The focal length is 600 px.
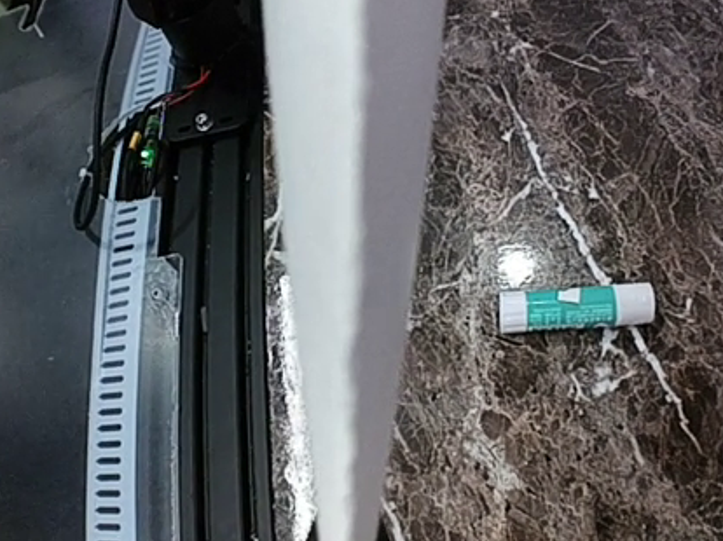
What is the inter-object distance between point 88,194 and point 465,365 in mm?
315

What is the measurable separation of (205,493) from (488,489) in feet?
0.528

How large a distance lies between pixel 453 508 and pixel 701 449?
5.61 inches

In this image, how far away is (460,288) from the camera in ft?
1.166

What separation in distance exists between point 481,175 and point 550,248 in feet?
0.225

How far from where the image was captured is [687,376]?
306 mm

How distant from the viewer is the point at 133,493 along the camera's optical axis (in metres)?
0.335

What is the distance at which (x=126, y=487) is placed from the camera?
33.7cm

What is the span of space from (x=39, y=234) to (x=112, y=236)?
0.253ft

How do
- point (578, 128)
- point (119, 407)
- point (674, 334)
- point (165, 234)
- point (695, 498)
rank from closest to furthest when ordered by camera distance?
point (695, 498) < point (674, 334) < point (119, 407) < point (578, 128) < point (165, 234)

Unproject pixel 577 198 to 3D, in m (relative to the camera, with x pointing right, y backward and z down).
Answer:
(0.138, -0.365, -0.045)

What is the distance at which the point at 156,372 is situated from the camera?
36.5 cm

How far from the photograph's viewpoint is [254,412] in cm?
34.7

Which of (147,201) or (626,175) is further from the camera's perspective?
(147,201)

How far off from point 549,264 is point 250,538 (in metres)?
0.237

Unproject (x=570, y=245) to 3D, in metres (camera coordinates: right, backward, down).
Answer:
(0.128, -0.353, -0.014)

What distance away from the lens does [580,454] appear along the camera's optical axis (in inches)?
11.91

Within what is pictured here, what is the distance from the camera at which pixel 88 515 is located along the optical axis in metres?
0.333

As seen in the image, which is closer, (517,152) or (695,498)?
(695,498)

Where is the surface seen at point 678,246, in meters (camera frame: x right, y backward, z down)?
(0.197, -0.338, -0.012)

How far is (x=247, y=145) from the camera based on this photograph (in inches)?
16.95

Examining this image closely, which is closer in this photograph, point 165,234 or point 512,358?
point 512,358

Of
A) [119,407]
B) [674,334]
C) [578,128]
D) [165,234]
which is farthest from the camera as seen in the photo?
[165,234]
